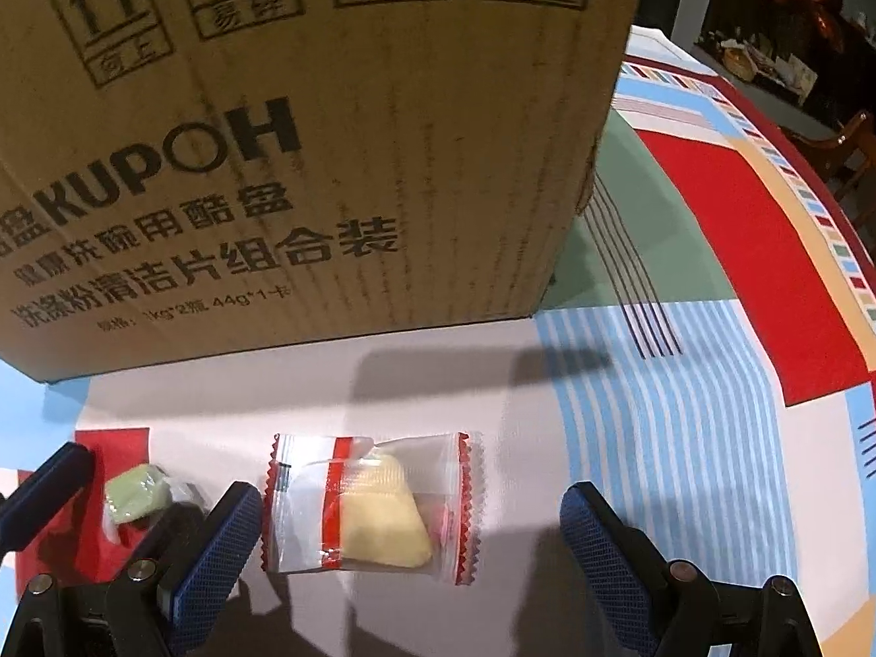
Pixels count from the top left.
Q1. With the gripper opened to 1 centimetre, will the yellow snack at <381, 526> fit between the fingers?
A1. Nope

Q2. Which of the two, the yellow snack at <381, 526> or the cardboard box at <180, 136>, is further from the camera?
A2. The yellow snack

